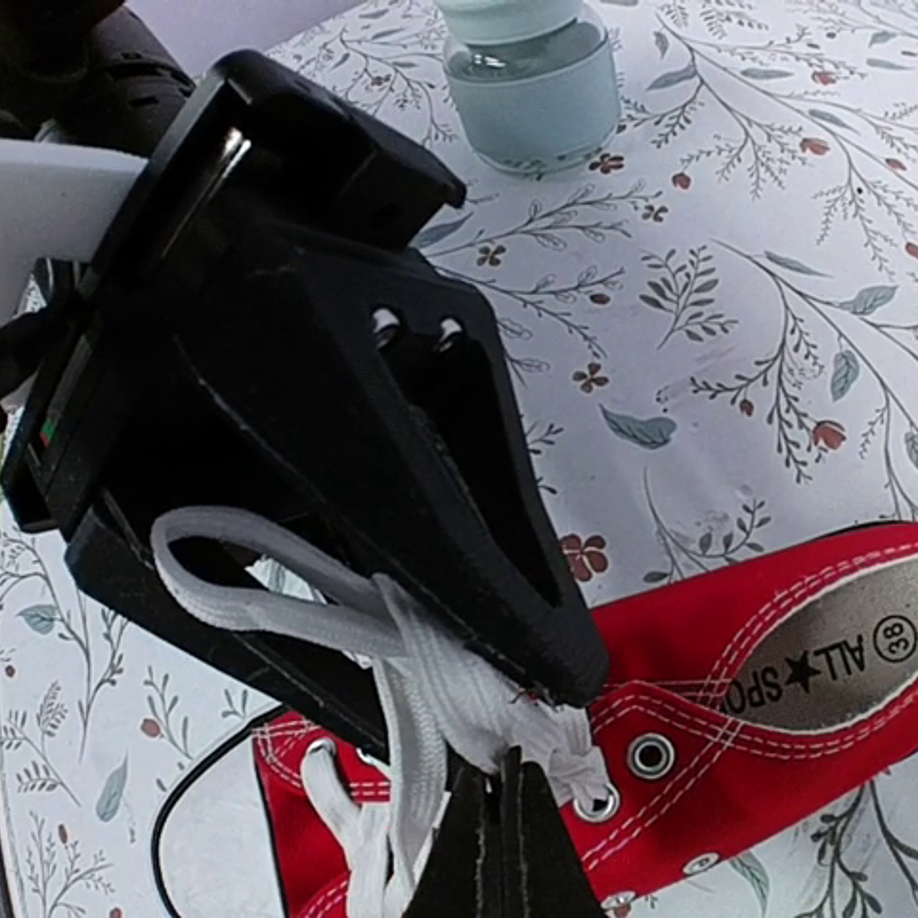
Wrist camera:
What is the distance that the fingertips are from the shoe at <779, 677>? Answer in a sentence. The distance from the fingertips to the shoe at <779, 677> is 9.5 cm.
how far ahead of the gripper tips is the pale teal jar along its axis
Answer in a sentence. In the pointing direction, the distance still to close between the jaws and the pale teal jar is 23.4 cm.
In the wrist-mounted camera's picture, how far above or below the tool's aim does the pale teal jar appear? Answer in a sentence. In the gripper frame, the pale teal jar's up/down displacement from the approach line is 13.6 cm up.
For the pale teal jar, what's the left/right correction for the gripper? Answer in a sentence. Lining my fingers up with the pale teal jar takes a sideways move of 1.4 cm right.
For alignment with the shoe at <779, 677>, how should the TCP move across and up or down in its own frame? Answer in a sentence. Aligning the claw with the shoe at <779, 677> in the gripper frame takes 7.4 cm right and 3.1 cm down.
